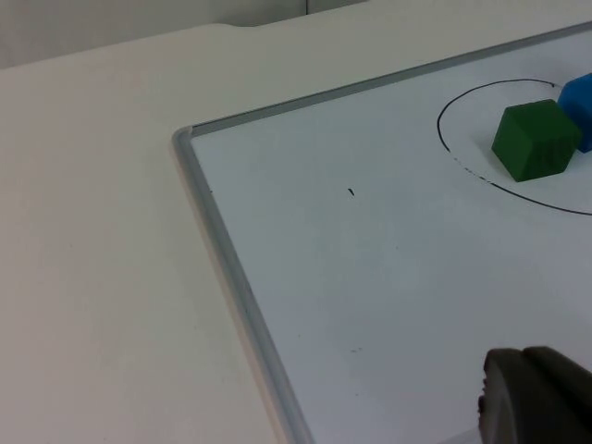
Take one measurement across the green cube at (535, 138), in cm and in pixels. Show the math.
Real span ≈ 6.6 cm
Edges: (529, 104), (543, 175)
Span in pixels = √((543 − 529)² + (175 − 104)²) = 72 px
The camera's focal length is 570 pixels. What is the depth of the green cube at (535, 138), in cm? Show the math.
Distance = focal length × real span / span in pixels = 570 × 6.6 / 72 = 52.2 cm
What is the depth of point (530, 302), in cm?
44.3
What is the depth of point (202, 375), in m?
0.408
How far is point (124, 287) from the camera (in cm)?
46.1
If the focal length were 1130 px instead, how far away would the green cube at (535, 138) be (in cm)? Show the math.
Distance = focal length × real span / span in pixels = 1130 × 6.6 / 72 = 103.6 cm
